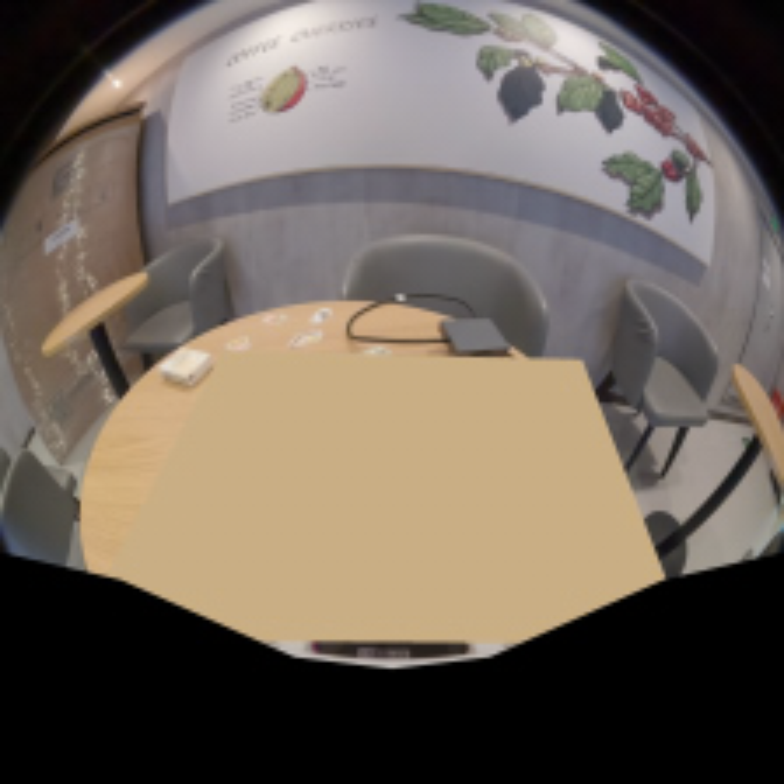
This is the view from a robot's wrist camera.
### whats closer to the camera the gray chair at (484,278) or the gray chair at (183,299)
gray chair at (484,278)

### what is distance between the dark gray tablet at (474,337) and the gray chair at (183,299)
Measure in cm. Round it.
178

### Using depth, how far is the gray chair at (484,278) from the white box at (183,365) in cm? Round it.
97

